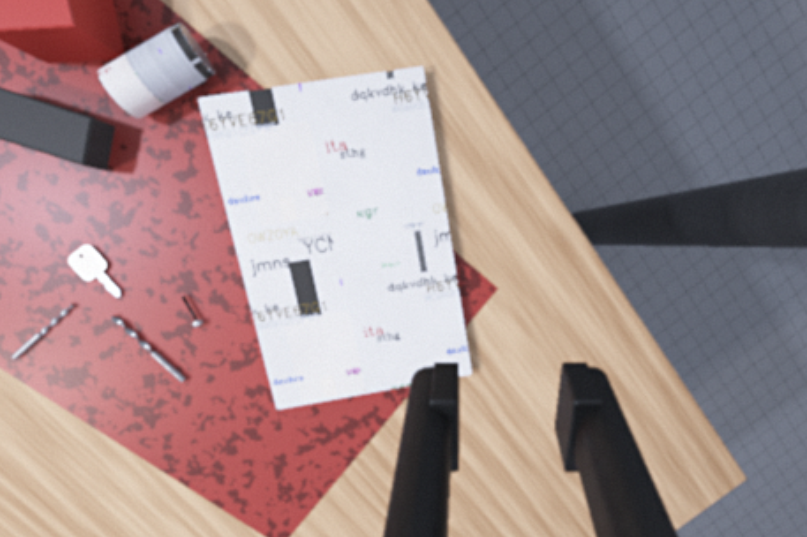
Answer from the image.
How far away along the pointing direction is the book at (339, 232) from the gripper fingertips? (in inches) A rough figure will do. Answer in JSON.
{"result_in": 10}
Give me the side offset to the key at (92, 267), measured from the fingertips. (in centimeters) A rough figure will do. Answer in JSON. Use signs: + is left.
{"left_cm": 29}
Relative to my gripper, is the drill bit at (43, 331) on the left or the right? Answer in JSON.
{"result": "left"}
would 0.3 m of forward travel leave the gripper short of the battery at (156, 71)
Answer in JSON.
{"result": false}
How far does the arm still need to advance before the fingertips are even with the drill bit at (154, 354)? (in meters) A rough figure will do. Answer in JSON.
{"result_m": 0.21}
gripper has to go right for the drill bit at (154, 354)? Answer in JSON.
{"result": false}
